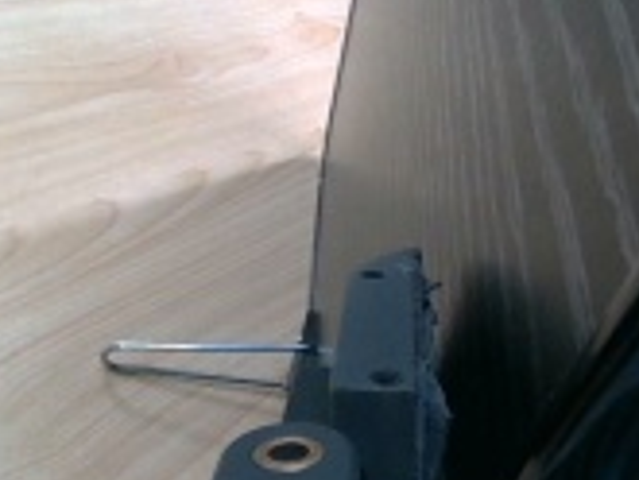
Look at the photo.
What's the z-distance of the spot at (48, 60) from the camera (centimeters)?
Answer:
38.1
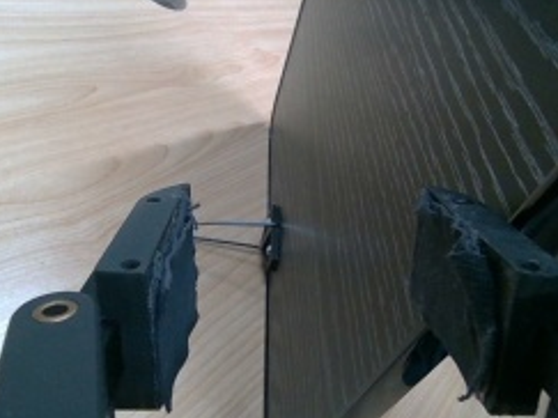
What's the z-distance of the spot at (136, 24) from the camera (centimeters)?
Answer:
42.2
